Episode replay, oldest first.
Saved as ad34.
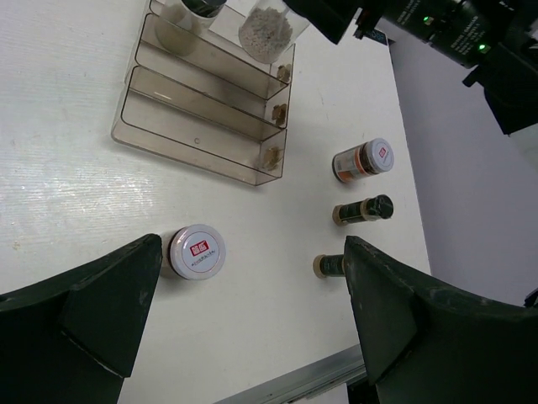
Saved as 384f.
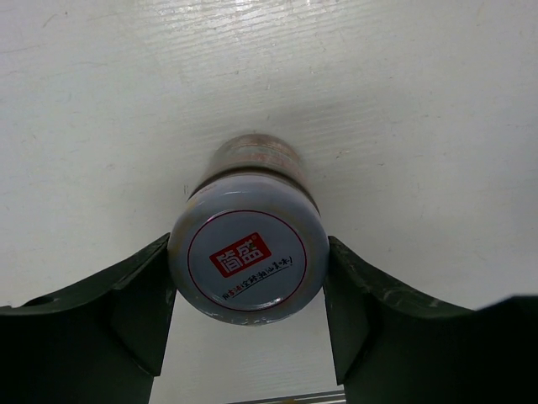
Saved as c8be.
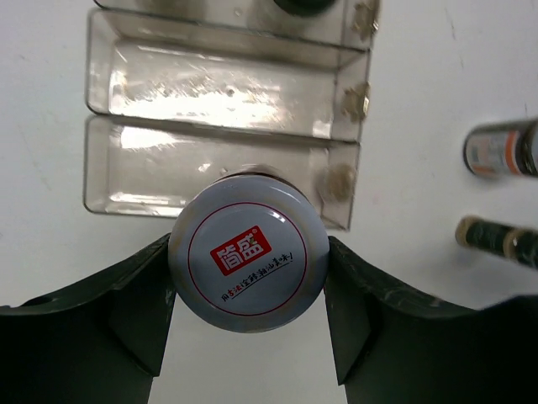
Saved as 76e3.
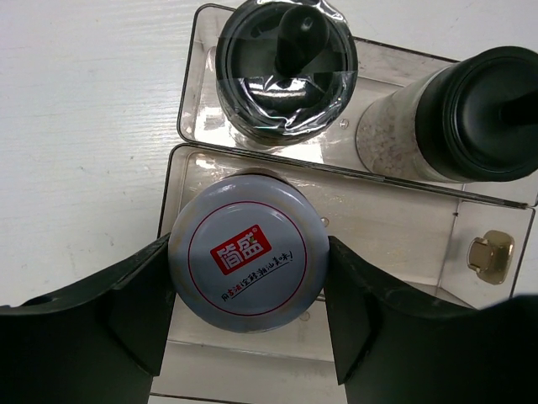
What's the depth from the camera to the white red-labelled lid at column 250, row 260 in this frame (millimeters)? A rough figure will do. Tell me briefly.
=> That's 120 mm.
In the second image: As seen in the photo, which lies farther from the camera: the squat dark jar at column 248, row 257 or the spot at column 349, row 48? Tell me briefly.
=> The spot at column 349, row 48 is further away.
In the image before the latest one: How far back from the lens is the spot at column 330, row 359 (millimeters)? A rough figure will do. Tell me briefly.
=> Around 389 mm.
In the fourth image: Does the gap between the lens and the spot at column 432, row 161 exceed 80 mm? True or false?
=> True.
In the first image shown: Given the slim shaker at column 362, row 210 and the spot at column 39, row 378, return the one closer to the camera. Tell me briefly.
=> The spot at column 39, row 378 is the nearer one.
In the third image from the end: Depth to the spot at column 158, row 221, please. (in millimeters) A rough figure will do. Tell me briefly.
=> The depth is 222 mm.
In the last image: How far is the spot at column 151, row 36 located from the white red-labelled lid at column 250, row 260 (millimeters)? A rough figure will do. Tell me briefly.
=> About 199 mm.
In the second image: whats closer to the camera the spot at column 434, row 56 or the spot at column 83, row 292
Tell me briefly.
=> Going with the spot at column 83, row 292.
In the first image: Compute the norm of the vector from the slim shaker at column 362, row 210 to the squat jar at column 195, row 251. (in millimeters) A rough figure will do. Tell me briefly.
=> Close to 319 mm.
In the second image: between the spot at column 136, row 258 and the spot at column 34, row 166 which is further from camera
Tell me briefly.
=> Looks like the spot at column 34, row 166.
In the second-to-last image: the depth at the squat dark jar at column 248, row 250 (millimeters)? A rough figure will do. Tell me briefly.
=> I'd estimate 120 mm.
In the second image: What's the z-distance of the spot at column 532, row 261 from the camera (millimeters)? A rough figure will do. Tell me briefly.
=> Roughly 231 mm.
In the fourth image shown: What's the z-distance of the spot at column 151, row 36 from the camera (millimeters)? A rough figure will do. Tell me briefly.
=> The spot at column 151, row 36 sits about 237 mm away.
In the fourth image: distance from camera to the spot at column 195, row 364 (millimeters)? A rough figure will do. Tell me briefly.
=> Estimated at 268 mm.
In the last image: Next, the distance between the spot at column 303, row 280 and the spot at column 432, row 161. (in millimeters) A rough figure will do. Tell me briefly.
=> About 97 mm apart.
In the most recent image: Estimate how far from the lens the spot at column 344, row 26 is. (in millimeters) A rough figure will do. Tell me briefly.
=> Looks like 138 mm.
